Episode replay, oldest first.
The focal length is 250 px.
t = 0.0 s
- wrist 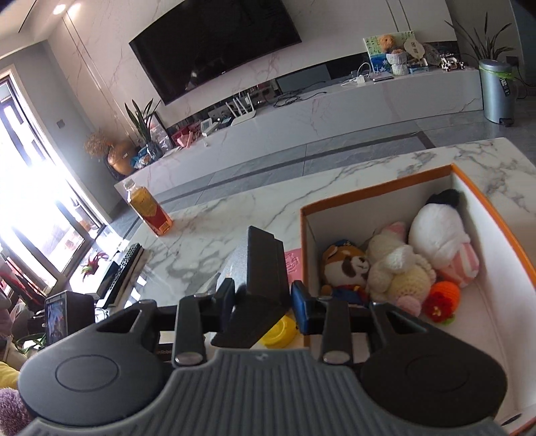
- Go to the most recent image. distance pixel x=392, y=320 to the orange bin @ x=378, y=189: 242 mm
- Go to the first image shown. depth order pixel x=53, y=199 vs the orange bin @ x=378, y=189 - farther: Pixel x=53, y=199
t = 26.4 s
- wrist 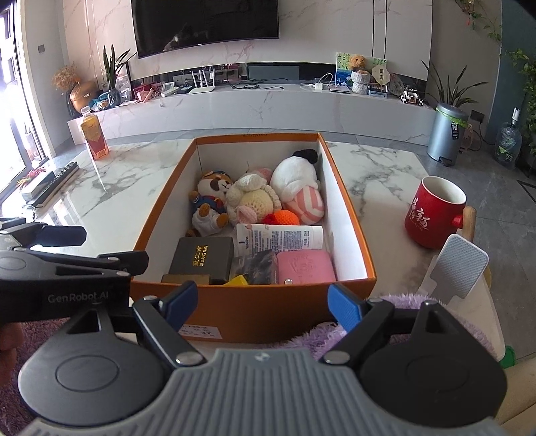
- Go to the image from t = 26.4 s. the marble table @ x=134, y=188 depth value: 514 mm
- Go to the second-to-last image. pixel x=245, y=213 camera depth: 582 mm
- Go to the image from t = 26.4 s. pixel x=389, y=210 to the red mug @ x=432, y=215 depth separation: 116 mm
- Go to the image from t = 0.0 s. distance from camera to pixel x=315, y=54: 1438 mm
